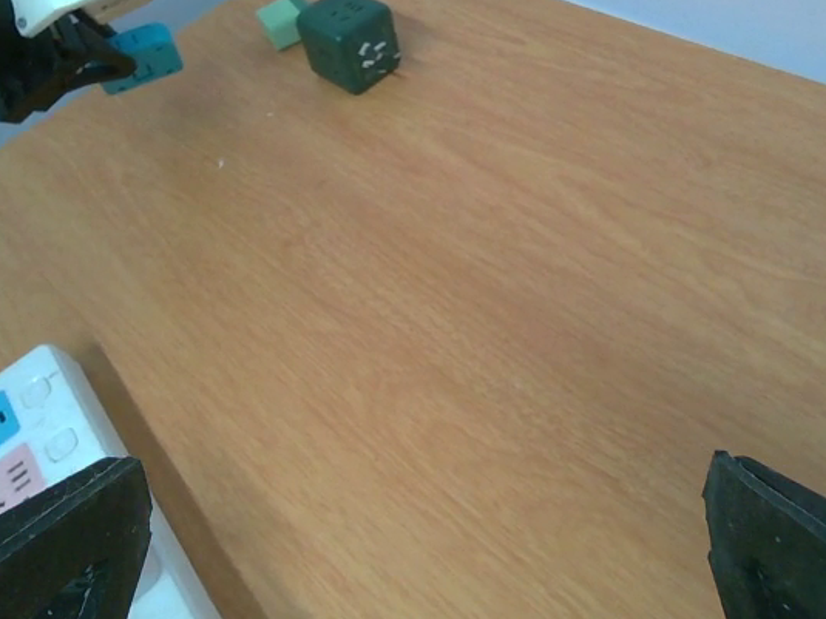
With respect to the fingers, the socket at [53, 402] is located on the left.
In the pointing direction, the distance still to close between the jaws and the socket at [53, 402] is 19 centimeters.
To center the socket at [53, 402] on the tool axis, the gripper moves 20 centimeters left and 13 centimeters down.
